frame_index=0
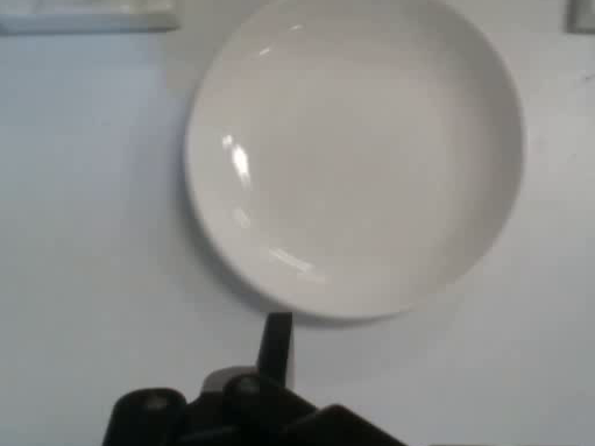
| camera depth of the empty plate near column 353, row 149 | 0.389 m |
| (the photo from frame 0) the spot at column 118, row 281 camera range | 0.393 m |
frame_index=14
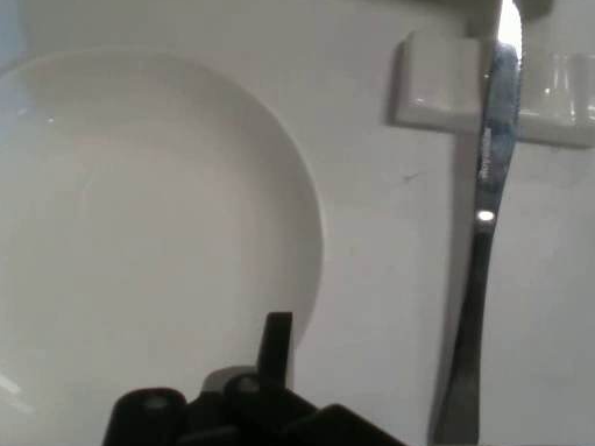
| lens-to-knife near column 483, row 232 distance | 0.330 m |
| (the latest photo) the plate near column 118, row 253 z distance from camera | 0.318 m |
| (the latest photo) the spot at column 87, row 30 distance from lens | 0.344 m |
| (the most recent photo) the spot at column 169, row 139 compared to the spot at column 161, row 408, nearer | the spot at column 161, row 408 |
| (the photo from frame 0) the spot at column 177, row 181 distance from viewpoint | 0.397 m |
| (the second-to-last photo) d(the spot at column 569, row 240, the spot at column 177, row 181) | 0.219 m |
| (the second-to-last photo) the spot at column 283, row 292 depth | 0.367 m |
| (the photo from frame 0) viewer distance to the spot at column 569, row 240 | 0.382 m |
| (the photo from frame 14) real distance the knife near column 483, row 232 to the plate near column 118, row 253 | 0.168 m |
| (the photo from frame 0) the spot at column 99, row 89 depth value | 0.406 m |
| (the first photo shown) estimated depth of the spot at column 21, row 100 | 0.408 m |
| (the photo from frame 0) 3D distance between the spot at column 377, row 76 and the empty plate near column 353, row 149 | 0.044 m |
